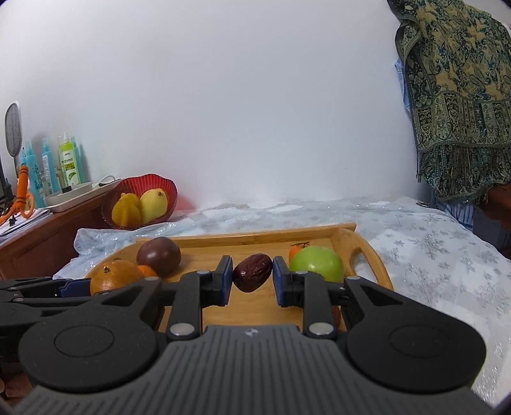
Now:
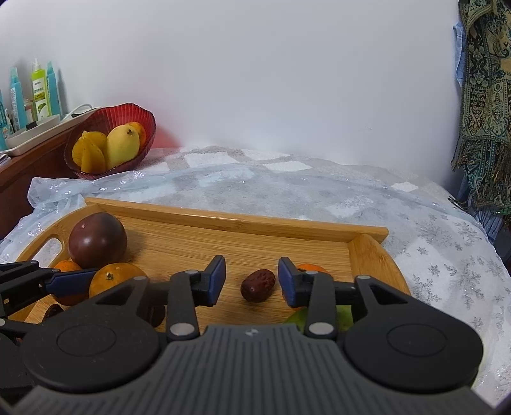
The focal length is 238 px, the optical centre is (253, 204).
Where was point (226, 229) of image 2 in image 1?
[248, 243]
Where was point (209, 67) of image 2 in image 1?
[213, 141]
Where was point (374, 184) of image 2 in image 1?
[351, 206]
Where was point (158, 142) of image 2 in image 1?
[179, 205]
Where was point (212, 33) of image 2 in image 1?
[212, 113]
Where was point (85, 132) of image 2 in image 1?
[124, 194]
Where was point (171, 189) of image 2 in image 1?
[200, 231]
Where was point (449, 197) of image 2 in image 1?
[418, 202]
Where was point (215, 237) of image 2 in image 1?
[241, 248]
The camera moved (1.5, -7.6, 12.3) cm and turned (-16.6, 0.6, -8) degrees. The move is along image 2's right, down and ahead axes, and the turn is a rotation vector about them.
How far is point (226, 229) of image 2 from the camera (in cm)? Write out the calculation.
Match in image 1: (248, 243)
Lens distortion: small
With the camera's turn undone = (248, 243) rotated by (16.6, -0.6, 8) degrees = (245, 173)
Parallax in y = 173 − 229 = -56 px
Pixels from centre = 173 − 204 = -31 px
Depth = (focal length × move down − pixels from centre × move ahead) / parallax = (238 × (-7.6) − (-31) × 12.3) / (-56) = (-1808.8 − (-381.3)) / (-56) = -1427.5 / (-56) = 25.5 cm
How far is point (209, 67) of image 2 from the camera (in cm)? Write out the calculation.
Match in image 1: (213, 141)
Lens distortion: too large to triangulate
Estimated depth ≈ 46.6 cm
